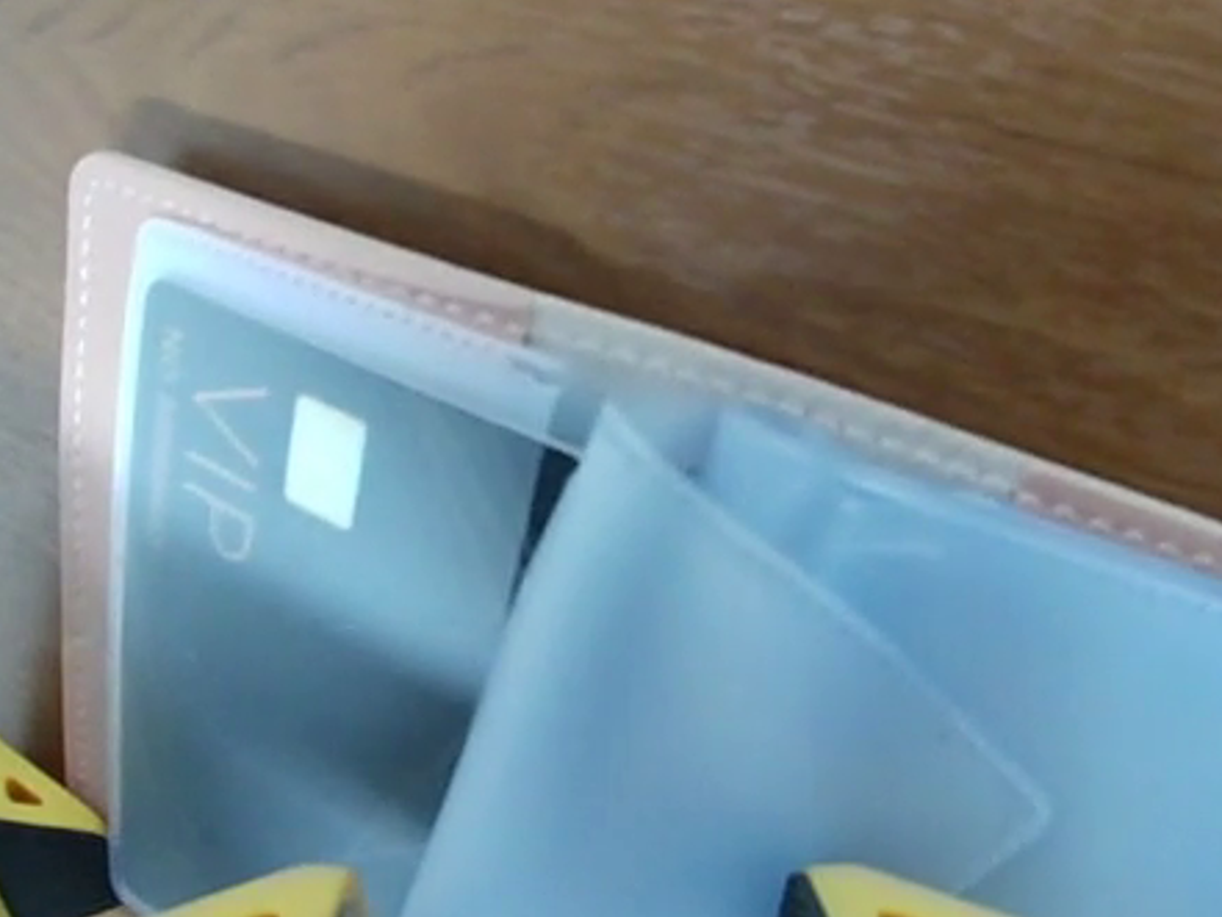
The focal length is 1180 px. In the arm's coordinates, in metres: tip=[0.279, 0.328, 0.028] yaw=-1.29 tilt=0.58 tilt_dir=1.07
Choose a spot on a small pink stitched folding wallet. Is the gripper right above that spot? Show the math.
Small pink stitched folding wallet: pixel (1192, 572)
Spot straight below the gripper: (672, 850)
Error right in the picture ≈ 0.041 m
Error up in the picture ≈ 0.028 m
Picture right, in the arm's axes = (cos(yaw), sin(yaw)) = (cos(-1.29), sin(-1.29)) = (0.277, -0.961)
Picture up, in the arm's axes = (-sin(yaw), cos(yaw)) = (0.961, 0.277)
Move = error right × picture right + error up × picture up = 0.041 × (0.277, -0.961) + 0.028 × (0.961, 0.277) = (0.038, -0.032) m
New position = tip + move = (0.279, 0.328) + (0.038, -0.032) = (0.317, 0.296) m
Distance to move = √(0.038² + (-0.032)²) = 0.050 m
Lined up (within 0.02 m)? 0.050 ≥ 0.02, so no
